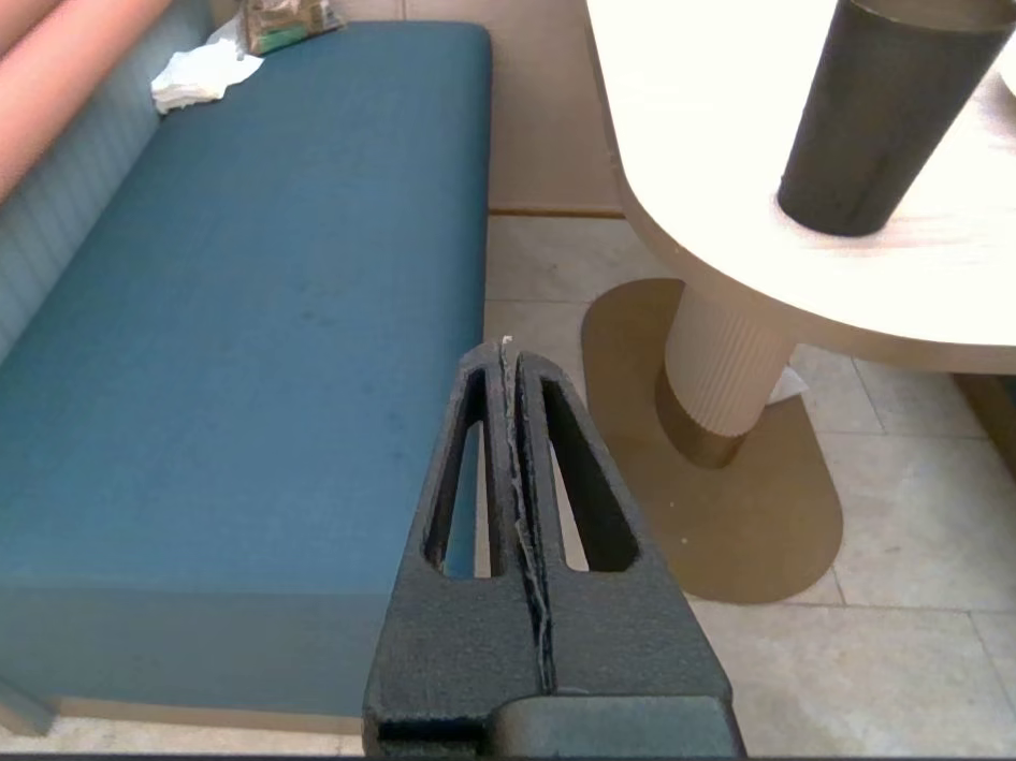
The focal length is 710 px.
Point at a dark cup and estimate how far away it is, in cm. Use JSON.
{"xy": [908, 55], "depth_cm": 31.3}
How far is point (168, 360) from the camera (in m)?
0.737
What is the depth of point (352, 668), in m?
0.698
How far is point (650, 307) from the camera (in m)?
1.535
